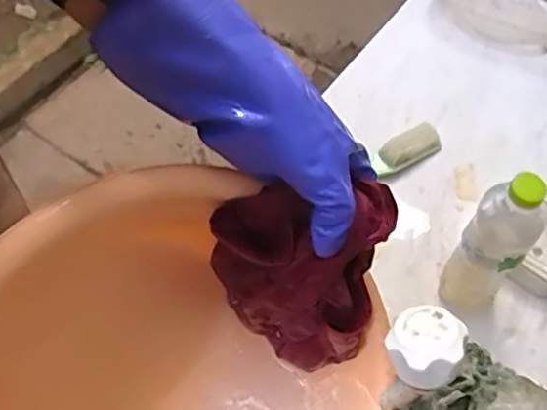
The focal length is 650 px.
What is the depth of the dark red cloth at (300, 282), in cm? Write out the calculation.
Edges: (291, 187), (291, 364)
Actual size ≈ 13.5 cm
Apparent size = 364 - 187 = 177 px
Depth = focal length · actual size / apparent size = 650 · 13.5 / 177 = 49.6 cm
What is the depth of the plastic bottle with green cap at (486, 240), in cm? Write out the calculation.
Edges: (534, 172), (458, 308)
Actual size ≈ 15.1 cm
Apparent size = √((534 - 458)² + (308 - 172)²) = 156 px
Depth = focal length · actual size / apparent size = 650 · 15.1 / 156 = 62.9 cm
